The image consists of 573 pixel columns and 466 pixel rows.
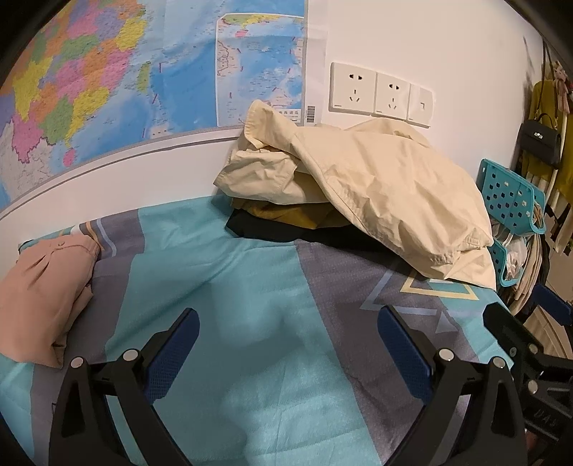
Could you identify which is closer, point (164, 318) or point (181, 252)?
point (164, 318)

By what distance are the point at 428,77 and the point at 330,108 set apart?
0.257 m

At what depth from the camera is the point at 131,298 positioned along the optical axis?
0.239 meters

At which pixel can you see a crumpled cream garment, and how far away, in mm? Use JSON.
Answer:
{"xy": [376, 183], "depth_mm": 249}

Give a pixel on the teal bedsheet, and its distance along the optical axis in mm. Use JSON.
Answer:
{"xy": [251, 287], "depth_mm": 267}

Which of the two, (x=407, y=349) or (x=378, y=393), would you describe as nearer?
(x=407, y=349)

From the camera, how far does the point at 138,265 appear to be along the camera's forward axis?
292 millimetres

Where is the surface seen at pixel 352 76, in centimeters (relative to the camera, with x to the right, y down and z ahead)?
(11.6, -28.6, 29.1)

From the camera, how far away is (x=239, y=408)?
15.5cm

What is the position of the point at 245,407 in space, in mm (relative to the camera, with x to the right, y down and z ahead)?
(-35, 146, 156)

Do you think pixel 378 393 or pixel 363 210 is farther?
pixel 363 210

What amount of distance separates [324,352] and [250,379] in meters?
0.079

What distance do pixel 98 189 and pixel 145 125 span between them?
0.163 metres

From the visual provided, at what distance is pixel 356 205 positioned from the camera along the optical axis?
0.806 ft

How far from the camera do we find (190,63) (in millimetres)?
229

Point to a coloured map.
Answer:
(107, 79)

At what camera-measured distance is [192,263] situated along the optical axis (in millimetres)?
299

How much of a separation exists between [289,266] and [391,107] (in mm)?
360

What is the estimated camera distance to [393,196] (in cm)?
23.8

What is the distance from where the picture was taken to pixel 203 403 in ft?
0.503

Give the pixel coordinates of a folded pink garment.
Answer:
(39, 290)
